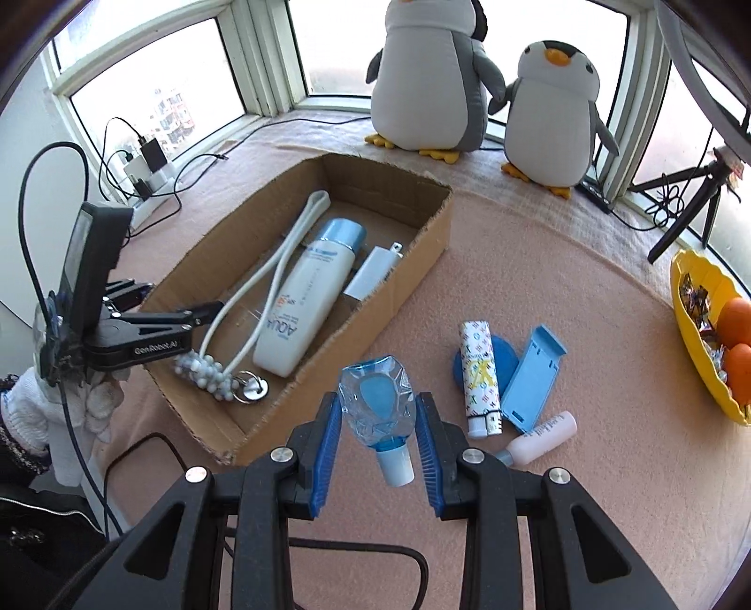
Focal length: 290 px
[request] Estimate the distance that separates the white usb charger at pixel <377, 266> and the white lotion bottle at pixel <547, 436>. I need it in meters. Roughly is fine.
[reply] around 0.17 m
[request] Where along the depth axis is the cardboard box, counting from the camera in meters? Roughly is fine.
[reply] around 0.27 m
